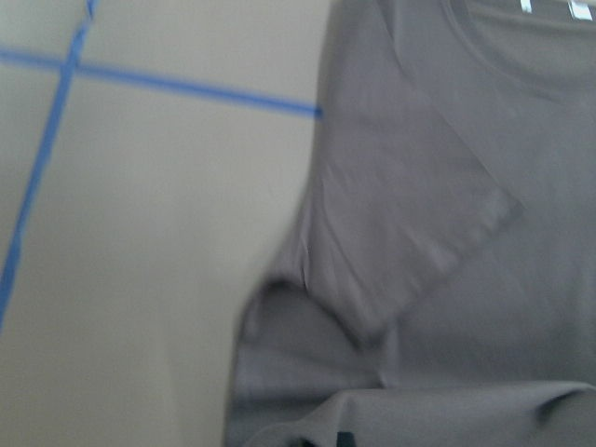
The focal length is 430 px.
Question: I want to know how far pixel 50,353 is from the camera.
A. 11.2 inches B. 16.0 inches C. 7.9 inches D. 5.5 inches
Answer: A

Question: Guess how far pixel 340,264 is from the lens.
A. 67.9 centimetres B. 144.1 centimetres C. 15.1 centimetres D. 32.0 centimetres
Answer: D

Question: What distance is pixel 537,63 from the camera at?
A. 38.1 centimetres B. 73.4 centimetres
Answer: A

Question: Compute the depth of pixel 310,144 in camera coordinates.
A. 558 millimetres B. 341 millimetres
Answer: B

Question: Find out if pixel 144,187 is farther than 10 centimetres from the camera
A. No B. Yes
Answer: B

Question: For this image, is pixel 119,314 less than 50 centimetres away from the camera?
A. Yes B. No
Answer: A

